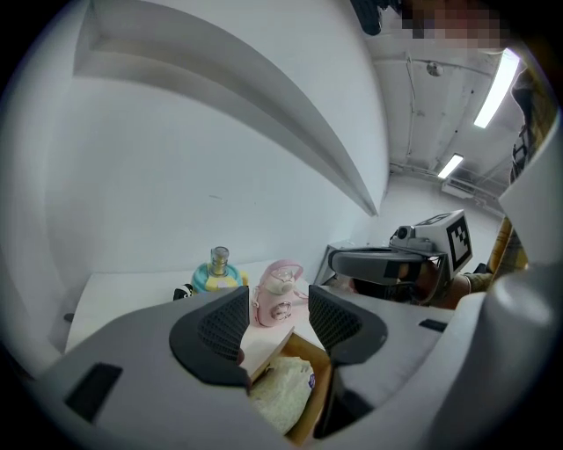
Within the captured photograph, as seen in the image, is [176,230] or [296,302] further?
[296,302]

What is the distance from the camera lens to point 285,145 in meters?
0.56

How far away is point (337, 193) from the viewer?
111.0 cm

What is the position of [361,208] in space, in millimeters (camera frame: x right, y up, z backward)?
(1356, 253, -2023)

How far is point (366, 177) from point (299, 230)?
91.1 centimetres

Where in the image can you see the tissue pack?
(281, 391)

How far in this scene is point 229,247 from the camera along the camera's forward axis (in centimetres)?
52.8

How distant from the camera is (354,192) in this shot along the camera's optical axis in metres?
1.45

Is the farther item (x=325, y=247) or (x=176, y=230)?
(x=325, y=247)

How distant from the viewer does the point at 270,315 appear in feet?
0.94

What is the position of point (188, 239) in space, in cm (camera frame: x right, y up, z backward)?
(-31.7, -5.4, -40.1)

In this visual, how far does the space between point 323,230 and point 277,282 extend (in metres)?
0.93

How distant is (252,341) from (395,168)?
484.0 cm

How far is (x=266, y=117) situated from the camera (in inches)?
17.44

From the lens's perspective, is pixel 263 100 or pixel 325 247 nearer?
pixel 263 100

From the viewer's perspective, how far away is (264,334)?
0.29 m

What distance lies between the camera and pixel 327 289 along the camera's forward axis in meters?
0.08

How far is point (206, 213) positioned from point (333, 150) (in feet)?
2.52
